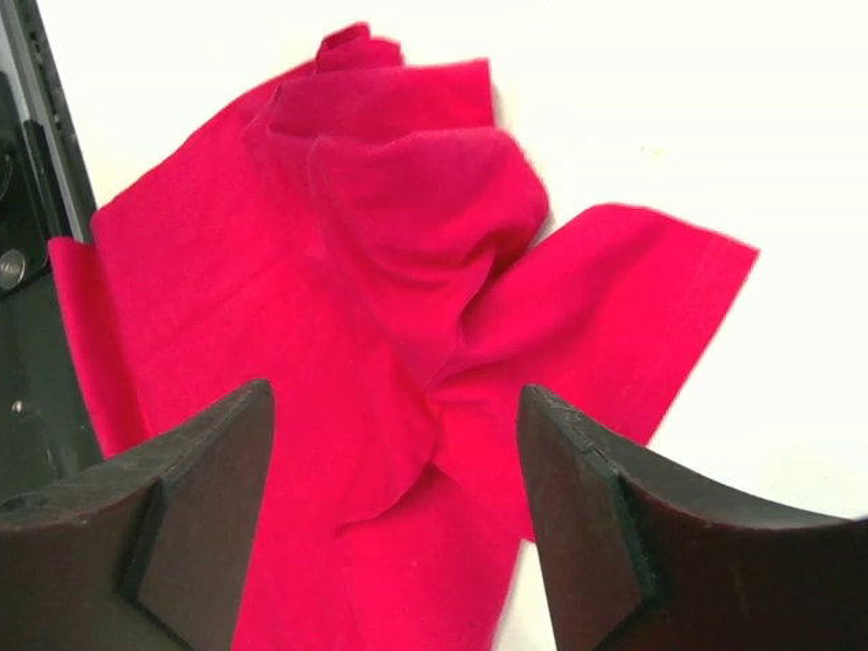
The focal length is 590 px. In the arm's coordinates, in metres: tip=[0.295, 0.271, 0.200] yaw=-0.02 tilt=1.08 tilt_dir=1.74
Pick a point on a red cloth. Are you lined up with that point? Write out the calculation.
Red cloth: pixel (310, 261)
Where the gripper would land if lowered vertically: (509, 411)
Error right in the image ≈ -0.122 m
Error up in the image ≈ 0.095 m
Image right, in the arm's axes = (cos(yaw), sin(yaw)) = (cos(-0.02), sin(-0.02)) = (1.000, -0.020)
Image up, in the arm's axes = (-sin(yaw), cos(yaw)) = (0.020, 1.000)
Move = error right * image right + error up * image up = -0.122 * (1.000, -0.020) + 0.095 * (0.020, 1.000) = (-0.120, 0.097) m
Target = tip + move = (0.295, 0.271) + (-0.120, 0.097) = (0.175, 0.368) m
Length of the move = sqrt((-0.120)^2 + 0.097^2) = 0.154 m
Lined up (within 0.02 m)? 0.154 >= 0.02, so no
